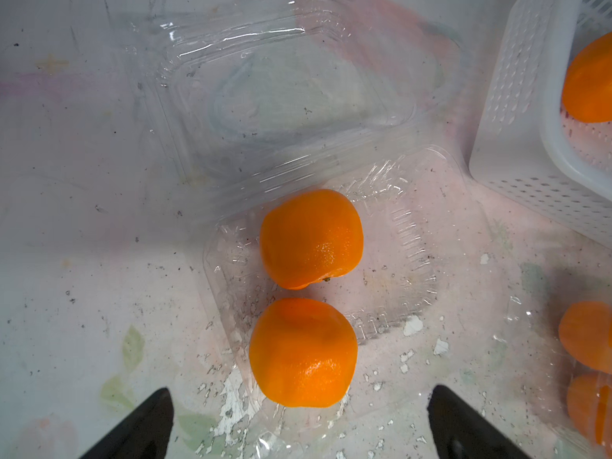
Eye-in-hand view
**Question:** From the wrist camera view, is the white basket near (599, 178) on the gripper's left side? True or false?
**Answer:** False.

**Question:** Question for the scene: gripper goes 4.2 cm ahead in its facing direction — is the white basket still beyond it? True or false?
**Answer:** True.

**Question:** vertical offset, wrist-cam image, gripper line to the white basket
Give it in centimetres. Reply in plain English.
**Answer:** Moving 4.7 cm up aligns it.

